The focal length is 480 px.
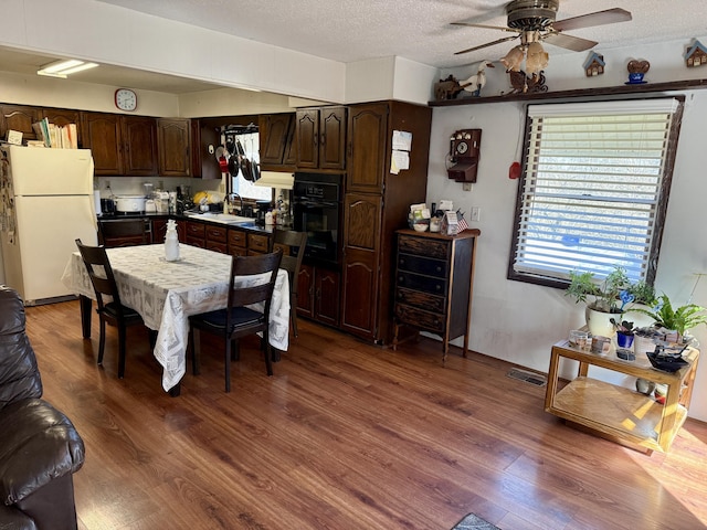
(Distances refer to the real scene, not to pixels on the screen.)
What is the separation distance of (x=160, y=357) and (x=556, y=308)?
287 cm

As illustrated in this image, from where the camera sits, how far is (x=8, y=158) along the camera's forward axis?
15.6ft

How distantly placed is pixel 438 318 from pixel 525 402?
0.93 meters

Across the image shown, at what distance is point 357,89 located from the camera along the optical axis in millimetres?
4074

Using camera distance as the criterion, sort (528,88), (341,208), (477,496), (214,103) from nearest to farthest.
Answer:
(477,496) → (528,88) → (341,208) → (214,103)

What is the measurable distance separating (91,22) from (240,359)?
249 cm

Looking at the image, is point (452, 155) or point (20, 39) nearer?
point (20, 39)

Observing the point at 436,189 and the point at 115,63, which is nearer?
the point at 115,63

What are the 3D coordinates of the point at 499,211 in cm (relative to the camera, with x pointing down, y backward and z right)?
(-44, -396, 120)

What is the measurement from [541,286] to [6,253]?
549 cm

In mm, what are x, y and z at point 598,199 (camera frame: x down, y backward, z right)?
(-470, -3453, 1750)

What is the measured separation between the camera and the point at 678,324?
2857 millimetres

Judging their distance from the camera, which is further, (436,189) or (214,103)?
(214,103)

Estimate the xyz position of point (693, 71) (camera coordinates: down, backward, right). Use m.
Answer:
(-1.21, -3.01, 2.12)

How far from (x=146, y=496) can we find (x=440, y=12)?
2.90 meters

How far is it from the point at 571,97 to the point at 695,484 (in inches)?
99.1

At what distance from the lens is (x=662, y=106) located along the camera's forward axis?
3047 millimetres

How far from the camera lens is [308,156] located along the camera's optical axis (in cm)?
459

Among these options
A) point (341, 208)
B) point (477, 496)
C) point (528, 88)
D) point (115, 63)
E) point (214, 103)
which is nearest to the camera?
point (477, 496)

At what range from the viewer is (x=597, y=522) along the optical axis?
7.23 ft

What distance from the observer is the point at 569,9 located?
2.54m

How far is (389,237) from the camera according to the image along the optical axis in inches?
164

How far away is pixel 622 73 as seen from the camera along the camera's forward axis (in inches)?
129
